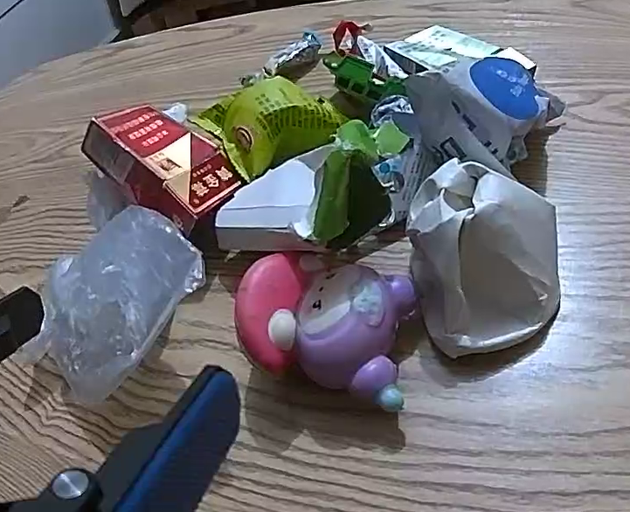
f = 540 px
The spot at x=169, y=460 and the spot at x=572, y=375 differ in depth, and the closer of them is the spot at x=169, y=460.
In this photo, of the grey crumpled paper bag at pixel x=485, y=259 and the blue-and-white packet at pixel x=491, y=102, the one closer to the camera is the grey crumpled paper bag.
The depth of the spot at x=520, y=175 is two hundred seventy-five millimetres.
The range from the camera to the spot at x=196, y=51 is five hundred one millimetres.
The camera depth at the spot at x=454, y=278 is two hundred two millimetres.
From the spot at x=572, y=375 to the grey crumpled paper bag at pixel x=485, y=259 it is sixty millimetres.
